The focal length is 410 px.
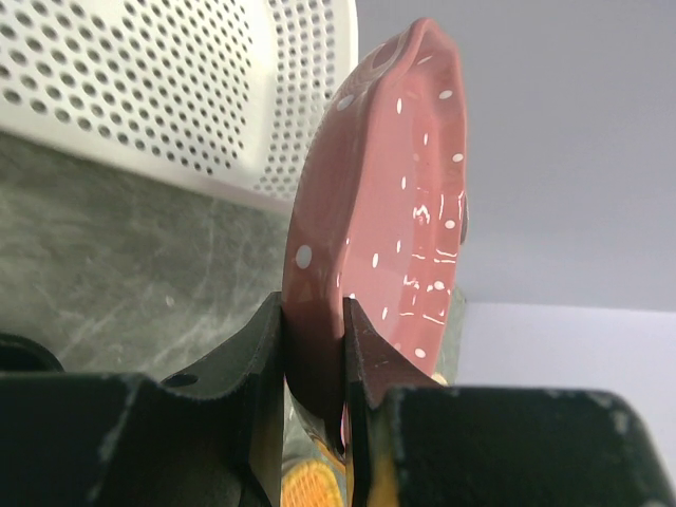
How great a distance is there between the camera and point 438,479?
0.096 feet

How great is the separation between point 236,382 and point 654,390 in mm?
973

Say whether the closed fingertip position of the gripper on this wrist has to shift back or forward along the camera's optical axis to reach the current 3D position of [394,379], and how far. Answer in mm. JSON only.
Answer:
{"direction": "back", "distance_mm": 72}

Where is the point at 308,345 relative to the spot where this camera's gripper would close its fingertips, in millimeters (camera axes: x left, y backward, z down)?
(1, 53, 3)

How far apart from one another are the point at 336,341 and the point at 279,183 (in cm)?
26.7

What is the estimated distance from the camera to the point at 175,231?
0.30 metres

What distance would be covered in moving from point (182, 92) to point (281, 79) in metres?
0.11

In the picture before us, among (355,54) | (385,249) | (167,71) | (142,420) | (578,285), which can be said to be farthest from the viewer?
(578,285)

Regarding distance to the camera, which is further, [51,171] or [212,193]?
[212,193]

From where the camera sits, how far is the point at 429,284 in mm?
249

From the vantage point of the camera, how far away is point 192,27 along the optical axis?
306 millimetres

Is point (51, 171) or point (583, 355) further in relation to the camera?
point (583, 355)

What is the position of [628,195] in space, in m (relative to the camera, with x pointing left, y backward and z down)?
(-0.373, -0.521, -0.077)

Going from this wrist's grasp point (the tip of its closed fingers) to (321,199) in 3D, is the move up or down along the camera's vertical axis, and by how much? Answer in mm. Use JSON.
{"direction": "up", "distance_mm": 34}

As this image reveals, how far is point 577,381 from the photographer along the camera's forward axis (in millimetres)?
847

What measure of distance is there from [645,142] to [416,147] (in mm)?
367

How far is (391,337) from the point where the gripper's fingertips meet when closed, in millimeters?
82

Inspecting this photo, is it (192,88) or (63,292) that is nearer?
(63,292)

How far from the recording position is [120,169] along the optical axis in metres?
0.26

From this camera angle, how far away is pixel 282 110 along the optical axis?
367mm

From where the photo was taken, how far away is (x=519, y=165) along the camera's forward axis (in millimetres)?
523

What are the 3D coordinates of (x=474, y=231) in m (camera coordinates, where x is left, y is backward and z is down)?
(-0.239, -0.714, -0.042)

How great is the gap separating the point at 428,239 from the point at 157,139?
0.635 feet

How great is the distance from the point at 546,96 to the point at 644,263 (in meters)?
0.42

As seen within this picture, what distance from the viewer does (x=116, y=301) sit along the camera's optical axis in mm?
262

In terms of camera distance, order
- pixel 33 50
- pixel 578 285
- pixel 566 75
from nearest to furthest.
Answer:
pixel 33 50 → pixel 566 75 → pixel 578 285

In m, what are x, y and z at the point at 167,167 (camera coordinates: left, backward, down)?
(0.117, -0.284, -0.061)
